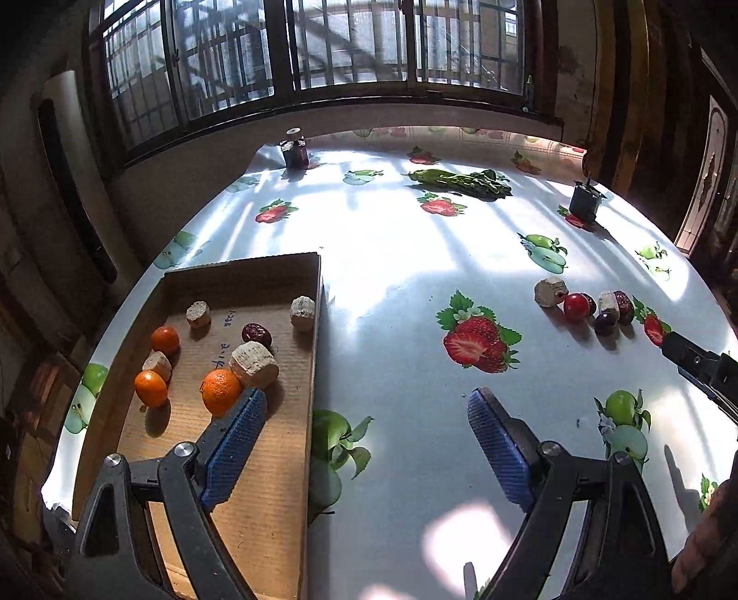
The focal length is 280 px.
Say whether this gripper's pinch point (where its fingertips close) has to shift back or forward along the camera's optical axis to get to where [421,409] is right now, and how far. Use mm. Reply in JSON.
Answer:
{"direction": "forward", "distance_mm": 64}

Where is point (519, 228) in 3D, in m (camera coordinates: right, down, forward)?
(0.221, -0.120, 0.360)

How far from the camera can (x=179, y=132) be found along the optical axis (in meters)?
1.11

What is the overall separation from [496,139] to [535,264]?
460 millimetres

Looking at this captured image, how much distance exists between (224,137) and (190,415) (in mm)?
1415

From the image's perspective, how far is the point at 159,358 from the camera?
8.11 inches

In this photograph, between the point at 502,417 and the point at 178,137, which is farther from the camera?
the point at 178,137

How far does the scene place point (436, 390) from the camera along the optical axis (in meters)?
0.20

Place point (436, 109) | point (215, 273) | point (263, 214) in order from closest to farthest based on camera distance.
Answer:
point (215, 273) < point (263, 214) < point (436, 109)

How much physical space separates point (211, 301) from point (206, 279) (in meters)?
0.03

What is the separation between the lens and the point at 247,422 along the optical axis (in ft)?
0.31

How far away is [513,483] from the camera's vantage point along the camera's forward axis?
0.07m

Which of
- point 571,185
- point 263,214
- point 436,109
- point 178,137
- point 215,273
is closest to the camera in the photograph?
point 215,273

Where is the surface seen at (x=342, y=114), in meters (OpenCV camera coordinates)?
(-0.111, -0.875, 1.044)

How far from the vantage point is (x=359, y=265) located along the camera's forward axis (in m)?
0.31

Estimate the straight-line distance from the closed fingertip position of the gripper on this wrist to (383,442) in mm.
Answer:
74

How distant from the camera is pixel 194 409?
0.19m

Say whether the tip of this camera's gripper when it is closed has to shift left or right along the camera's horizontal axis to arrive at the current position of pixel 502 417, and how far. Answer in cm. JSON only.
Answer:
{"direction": "right", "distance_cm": 4.8}

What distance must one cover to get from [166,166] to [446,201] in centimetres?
157.7

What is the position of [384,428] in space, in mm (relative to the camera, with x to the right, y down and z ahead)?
(12, 82, 186)

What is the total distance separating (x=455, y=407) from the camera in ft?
0.63

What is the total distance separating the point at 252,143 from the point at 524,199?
1.25 metres

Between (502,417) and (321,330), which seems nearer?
(502,417)

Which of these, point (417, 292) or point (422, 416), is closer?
point (422, 416)

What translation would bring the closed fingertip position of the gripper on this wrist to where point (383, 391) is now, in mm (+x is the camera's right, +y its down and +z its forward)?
(12, 25, 77)

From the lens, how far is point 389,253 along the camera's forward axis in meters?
0.33

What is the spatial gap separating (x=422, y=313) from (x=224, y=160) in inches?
56.11
